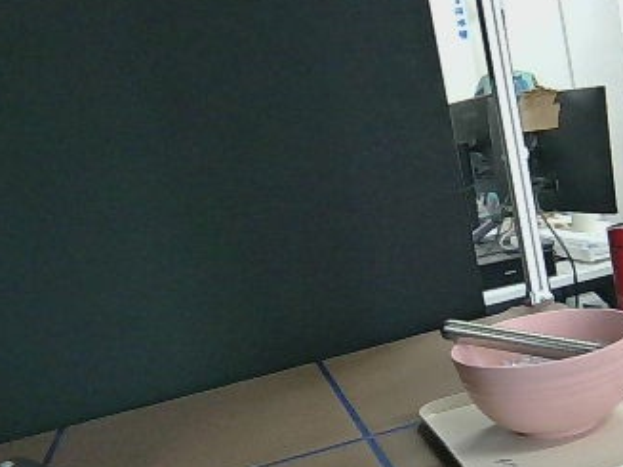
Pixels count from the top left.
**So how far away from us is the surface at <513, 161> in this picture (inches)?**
Relative to the camera, the surface at <513, 161> sits at a depth of 55.2 in.

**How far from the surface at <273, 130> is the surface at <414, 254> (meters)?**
The surface at <414, 254> and the surface at <273, 130> are 0.307 m apart.

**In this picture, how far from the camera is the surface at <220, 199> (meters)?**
From the lens, the surface at <220, 199> is about 1.395 m away.

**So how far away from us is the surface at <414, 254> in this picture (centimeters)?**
From the viewpoint of this photo, the surface at <414, 254> is 145.5 cm away.

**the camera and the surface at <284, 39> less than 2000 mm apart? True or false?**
True

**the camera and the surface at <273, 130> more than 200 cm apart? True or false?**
False

